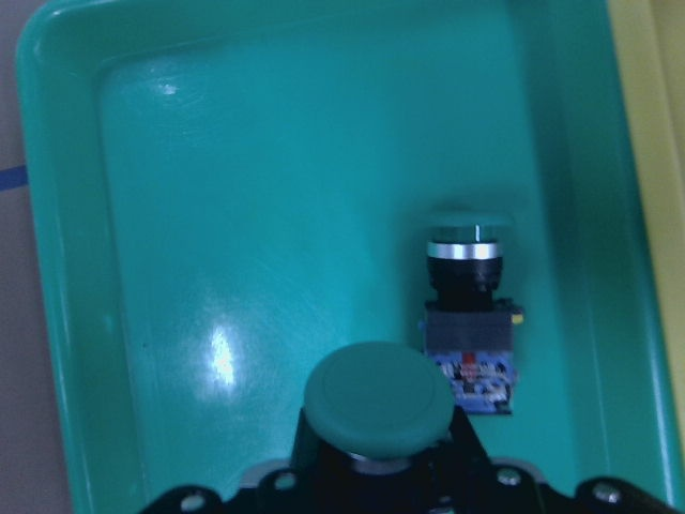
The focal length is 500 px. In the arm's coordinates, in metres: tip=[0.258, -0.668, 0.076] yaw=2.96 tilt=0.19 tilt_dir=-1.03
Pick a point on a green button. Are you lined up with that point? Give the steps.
Green button: at (377, 403)
Where the gripper would land: (381, 436)
Error right in the picture ≈ 0.001 m
Error up in the picture ≈ 0.018 m
Picture right, in the arm's axes = (cos(yaw), sin(yaw)) = (cos(2.96), sin(2.96)) = (-0.984, 0.181)
Picture up, in the arm's axes = (-sin(yaw), cos(yaw)) = (-0.181, -0.984)
Move = error right * picture right + error up * picture up = 0.001 * (-0.984, 0.181) + 0.018 * (-0.181, -0.984) = (-0.004, -0.018) m
Goal = tip + move = (0.258, -0.668) + (-0.004, -0.018) = (0.254, -0.686) m
Length of the move = sqrt((-0.004)^2 + (-0.018)^2) = 0.018 m
Lined up (within 0.02 m)? 0.018 < 0.02, so yes
